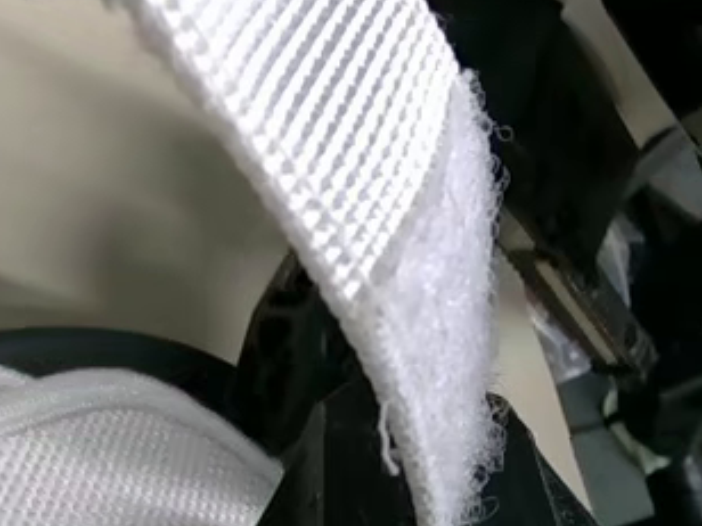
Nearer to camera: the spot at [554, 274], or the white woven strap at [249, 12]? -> the white woven strap at [249, 12]
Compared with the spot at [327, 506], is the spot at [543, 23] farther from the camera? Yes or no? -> yes
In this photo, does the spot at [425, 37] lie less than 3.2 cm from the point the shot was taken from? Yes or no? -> no
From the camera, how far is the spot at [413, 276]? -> about 6.5 cm
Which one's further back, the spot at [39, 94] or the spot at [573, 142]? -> the spot at [39, 94]
